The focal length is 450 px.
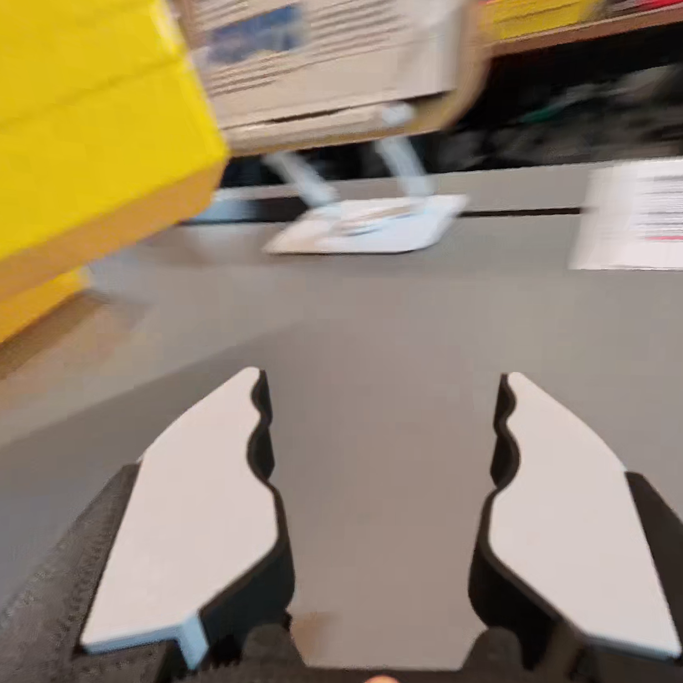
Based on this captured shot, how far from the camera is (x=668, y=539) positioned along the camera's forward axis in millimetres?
67

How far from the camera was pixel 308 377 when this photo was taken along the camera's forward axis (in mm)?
368

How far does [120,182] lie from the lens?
28.0cm

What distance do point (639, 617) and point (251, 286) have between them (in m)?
0.522

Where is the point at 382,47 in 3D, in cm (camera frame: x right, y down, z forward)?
(4.1, -25.5, 43.2)

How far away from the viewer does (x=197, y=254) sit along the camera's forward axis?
69.0cm

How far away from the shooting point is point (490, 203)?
583mm

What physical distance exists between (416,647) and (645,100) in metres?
4.488

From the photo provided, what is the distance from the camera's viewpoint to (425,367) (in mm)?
339

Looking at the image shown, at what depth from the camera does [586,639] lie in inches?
2.11

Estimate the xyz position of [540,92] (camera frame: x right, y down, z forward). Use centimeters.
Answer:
(95.3, -114.3, 217.6)

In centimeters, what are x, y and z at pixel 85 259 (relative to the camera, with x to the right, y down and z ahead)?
(-17.5, -5.3, 34.2)

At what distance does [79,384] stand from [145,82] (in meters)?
0.293

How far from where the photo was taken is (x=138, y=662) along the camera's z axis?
56 mm

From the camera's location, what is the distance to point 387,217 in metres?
0.596

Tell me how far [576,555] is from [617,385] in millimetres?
251
